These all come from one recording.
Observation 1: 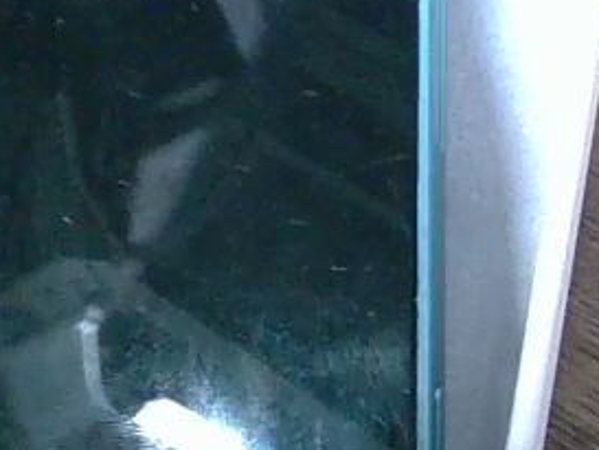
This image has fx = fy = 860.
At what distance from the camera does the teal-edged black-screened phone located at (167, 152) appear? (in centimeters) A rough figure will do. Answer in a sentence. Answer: Its depth is about 11 centimetres.
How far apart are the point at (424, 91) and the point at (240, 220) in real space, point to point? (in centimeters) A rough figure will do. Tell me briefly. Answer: 3 centimetres
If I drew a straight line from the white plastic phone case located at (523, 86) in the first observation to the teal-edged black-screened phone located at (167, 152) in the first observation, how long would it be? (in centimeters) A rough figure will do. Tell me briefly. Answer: 4 centimetres or so.
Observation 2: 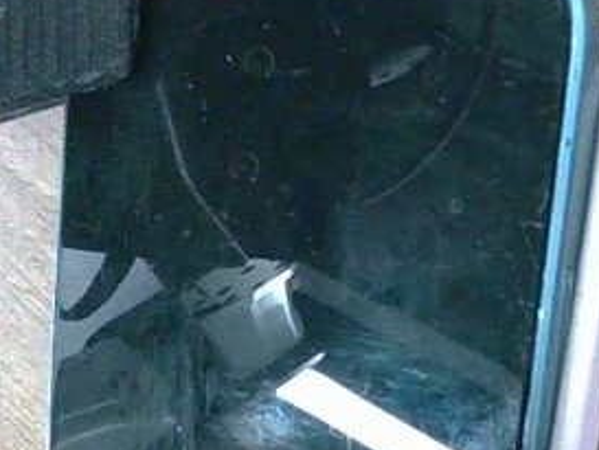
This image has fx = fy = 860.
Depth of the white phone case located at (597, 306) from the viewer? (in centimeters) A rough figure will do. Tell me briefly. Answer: 9 centimetres from the camera.
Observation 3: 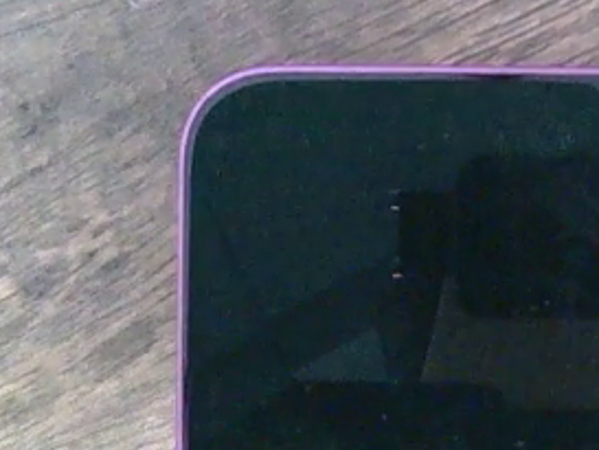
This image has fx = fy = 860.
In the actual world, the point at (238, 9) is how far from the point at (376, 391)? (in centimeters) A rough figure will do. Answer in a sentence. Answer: The distance is about 6 centimetres.
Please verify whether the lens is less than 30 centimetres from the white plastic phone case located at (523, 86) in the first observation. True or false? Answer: True.
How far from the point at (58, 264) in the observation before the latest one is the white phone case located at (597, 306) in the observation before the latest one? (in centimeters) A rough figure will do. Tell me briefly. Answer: Around 7 centimetres, point to point.
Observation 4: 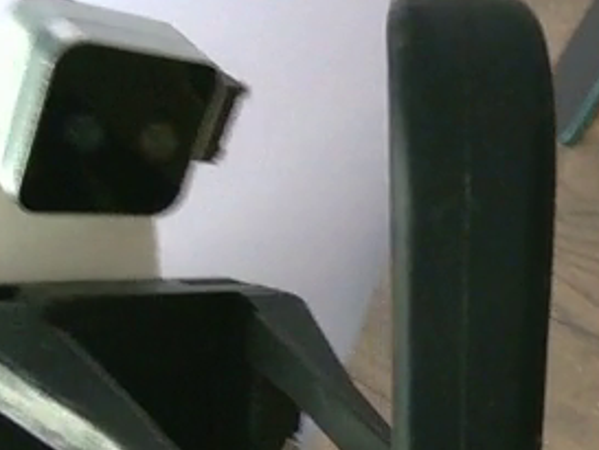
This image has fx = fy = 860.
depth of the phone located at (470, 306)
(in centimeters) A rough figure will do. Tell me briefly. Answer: 6 centimetres or so.
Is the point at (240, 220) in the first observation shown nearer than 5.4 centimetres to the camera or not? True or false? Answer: False.
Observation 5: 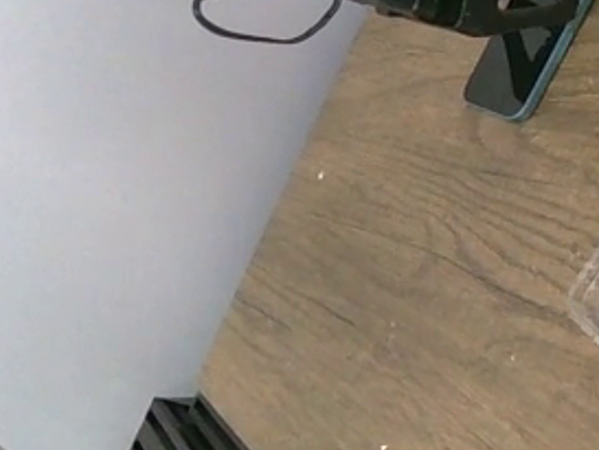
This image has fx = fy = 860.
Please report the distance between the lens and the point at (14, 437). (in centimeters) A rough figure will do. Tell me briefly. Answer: About 77 centimetres from the camera.
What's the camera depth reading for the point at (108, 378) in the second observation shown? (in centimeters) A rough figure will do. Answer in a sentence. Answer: It's roughly 12 centimetres from the lens.
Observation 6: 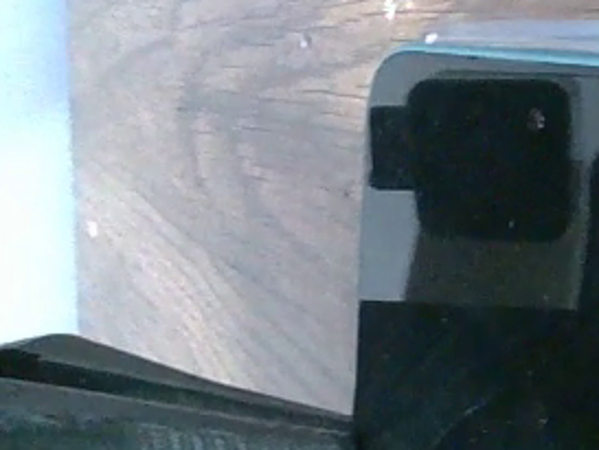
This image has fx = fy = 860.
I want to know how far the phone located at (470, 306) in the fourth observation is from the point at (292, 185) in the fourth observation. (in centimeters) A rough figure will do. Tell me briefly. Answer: About 71 centimetres apart.
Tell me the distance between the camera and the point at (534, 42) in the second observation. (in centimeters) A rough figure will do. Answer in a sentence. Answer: Its depth is about 8 centimetres.
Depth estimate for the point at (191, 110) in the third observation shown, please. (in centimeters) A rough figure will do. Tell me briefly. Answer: Looks like 12 centimetres.
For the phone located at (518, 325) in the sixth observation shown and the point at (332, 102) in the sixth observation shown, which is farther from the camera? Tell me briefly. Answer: Probably the point at (332, 102) in the sixth observation shown.
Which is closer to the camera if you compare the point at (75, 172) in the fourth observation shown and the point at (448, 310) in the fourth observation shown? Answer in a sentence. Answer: The point at (448, 310) in the fourth observation shown is closer to the camera.
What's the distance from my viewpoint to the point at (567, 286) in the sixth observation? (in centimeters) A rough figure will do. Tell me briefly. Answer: About 10 centimetres from the camera.
